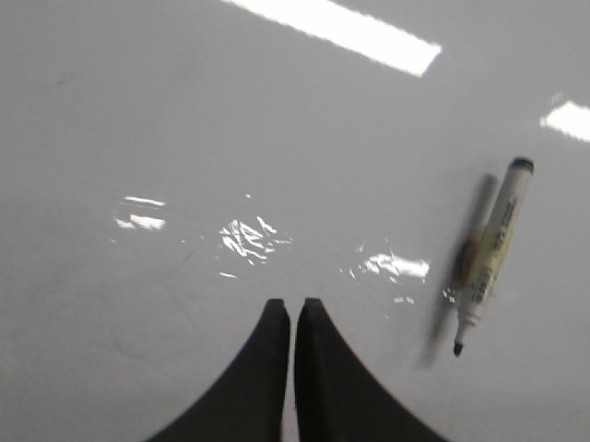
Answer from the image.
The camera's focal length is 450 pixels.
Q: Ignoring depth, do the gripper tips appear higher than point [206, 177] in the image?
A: No.
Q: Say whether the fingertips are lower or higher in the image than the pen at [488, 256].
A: Lower.
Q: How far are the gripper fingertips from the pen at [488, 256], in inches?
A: 7.8 inches.
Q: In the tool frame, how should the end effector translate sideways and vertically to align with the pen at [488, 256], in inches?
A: Right 4.7 inches; down 2.2 inches.
